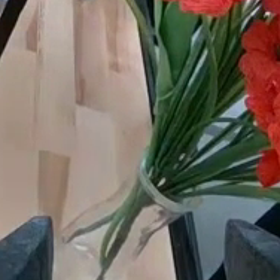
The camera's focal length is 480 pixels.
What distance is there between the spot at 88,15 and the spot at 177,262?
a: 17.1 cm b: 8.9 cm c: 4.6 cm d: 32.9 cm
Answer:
d
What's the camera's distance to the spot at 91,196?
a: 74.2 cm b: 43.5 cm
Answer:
b
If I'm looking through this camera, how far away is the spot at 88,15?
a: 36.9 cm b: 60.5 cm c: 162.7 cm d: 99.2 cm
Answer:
b
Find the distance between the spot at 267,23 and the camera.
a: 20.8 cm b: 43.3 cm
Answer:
a
